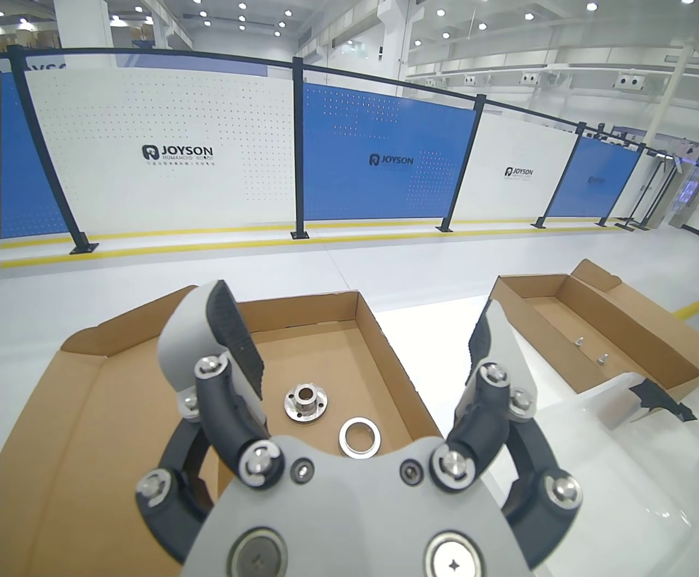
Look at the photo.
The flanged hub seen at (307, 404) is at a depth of 33.2 centimetres.
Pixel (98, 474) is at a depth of 24.9 centimetres.
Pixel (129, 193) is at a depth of 154.5 centimetres.
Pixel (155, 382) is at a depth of 34.5 centimetres.
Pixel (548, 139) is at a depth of 244.4 centimetres.
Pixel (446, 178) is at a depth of 227.7 centimetres.
